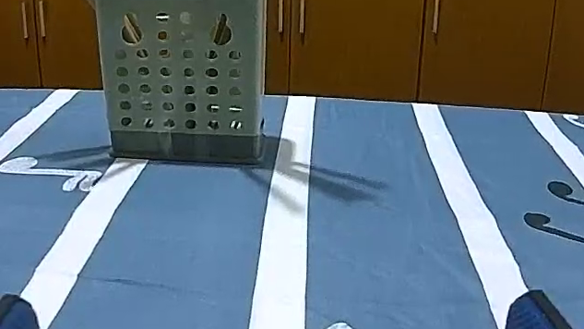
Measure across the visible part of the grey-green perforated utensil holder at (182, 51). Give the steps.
Actual span ≈ 12.9 cm
Edges: (101, 68), (264, 68)
Apparent span = 264 - 101 = 163 px
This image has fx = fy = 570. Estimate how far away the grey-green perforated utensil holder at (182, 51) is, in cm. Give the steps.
Distance = focal length * actual span / apparent span = 570 * 12.9 / 163 = 45.1 cm
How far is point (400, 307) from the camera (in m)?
0.29
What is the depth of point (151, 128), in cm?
45.1
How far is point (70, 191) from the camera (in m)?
0.41
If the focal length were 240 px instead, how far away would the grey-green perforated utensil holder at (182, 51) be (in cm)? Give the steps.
Distance = focal length * actual span / apparent span = 240 * 12.9 / 163 = 19.0 cm
